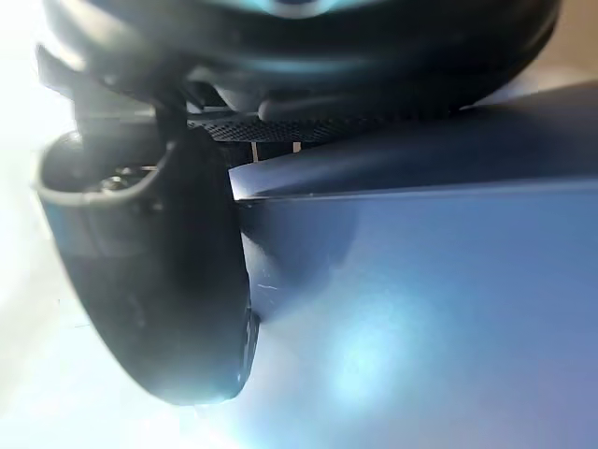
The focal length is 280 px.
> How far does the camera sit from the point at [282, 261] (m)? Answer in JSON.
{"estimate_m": 0.07}
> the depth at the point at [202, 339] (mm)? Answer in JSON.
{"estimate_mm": 50}
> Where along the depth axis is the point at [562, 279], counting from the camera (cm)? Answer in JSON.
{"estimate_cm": 4}
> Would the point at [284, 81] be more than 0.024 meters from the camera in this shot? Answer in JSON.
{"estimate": true}
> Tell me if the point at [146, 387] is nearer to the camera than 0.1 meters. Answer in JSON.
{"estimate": true}
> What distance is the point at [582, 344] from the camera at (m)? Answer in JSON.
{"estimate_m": 0.04}
